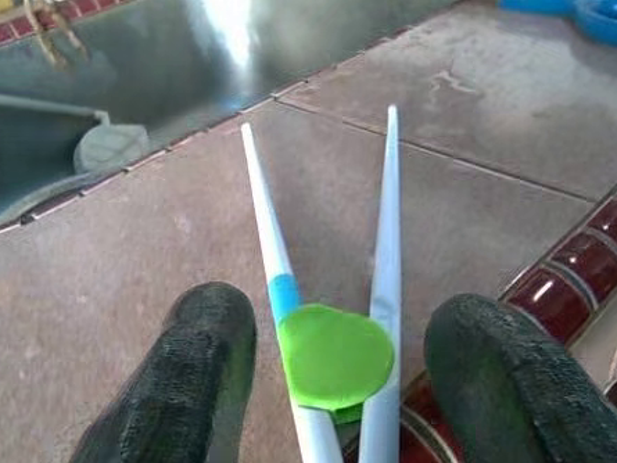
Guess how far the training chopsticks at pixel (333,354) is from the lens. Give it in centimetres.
11.7 cm
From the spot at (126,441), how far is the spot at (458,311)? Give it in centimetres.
6.2 cm
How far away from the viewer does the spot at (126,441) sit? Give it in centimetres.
5.9 cm
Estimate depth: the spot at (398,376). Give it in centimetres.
11.8 cm
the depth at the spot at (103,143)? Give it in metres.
0.509 m
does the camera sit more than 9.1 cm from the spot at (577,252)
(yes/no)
yes
